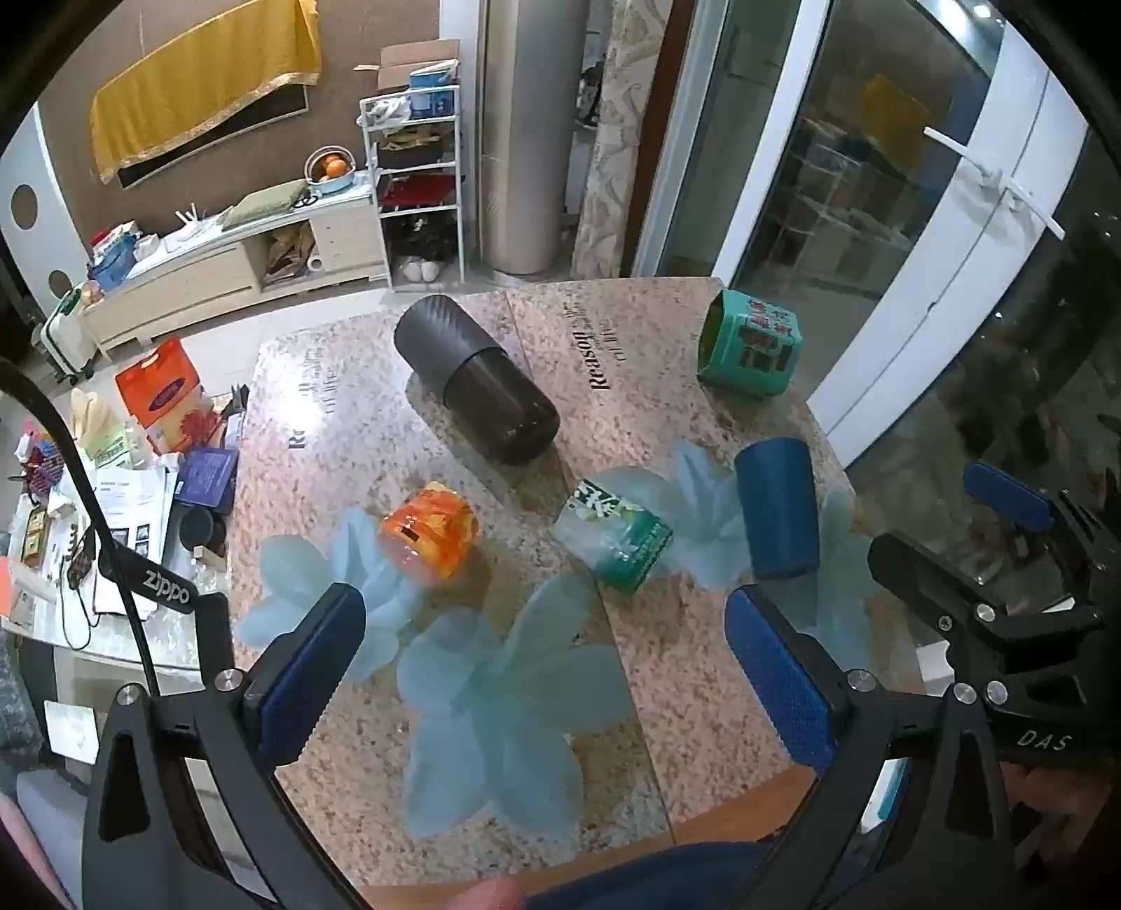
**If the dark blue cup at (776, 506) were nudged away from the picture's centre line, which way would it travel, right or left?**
Right.

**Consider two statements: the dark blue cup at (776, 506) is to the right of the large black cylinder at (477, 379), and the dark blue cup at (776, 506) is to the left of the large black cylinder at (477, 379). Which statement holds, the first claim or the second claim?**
The first claim.

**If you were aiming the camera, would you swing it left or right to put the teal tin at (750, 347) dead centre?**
Right.

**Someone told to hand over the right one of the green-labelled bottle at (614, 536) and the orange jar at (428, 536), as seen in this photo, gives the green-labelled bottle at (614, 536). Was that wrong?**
No.

